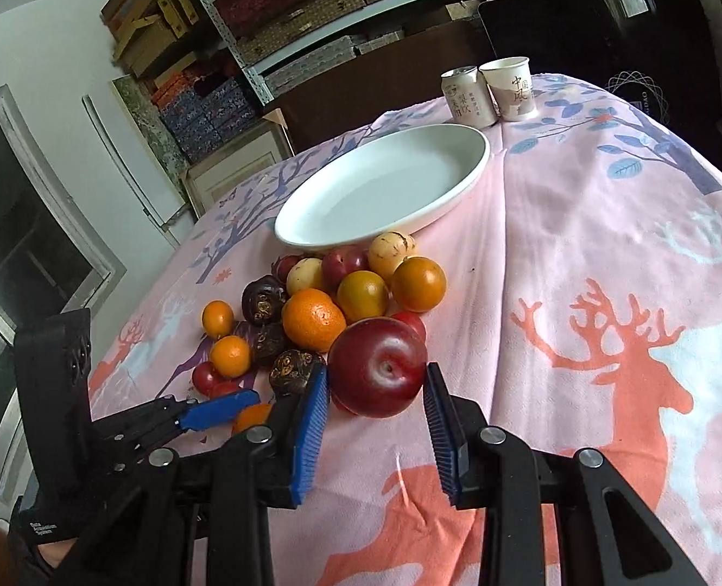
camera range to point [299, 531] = 14.8 centimetres
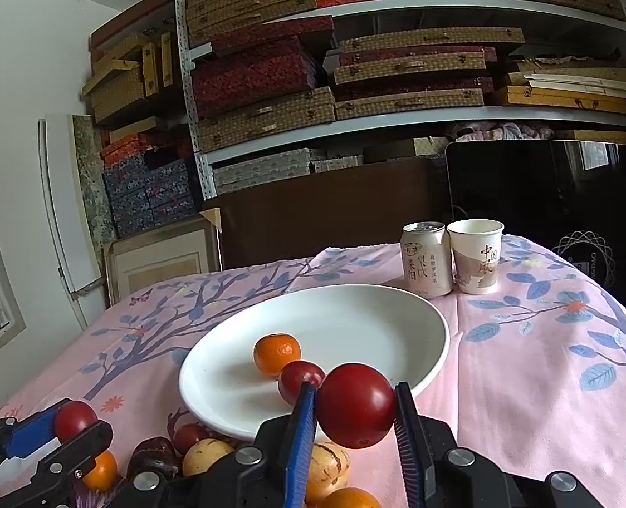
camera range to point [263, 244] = 130.8 centimetres
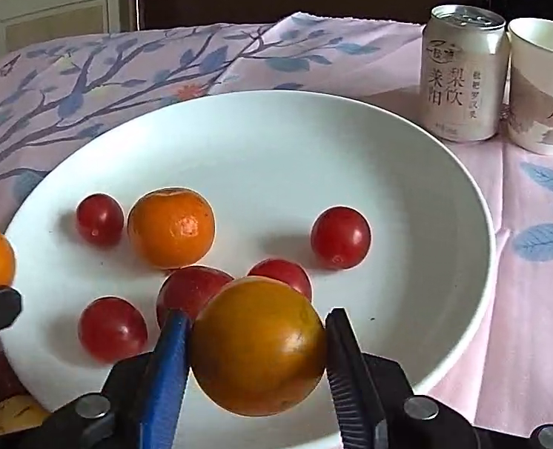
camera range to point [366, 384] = 8.7 centimetres
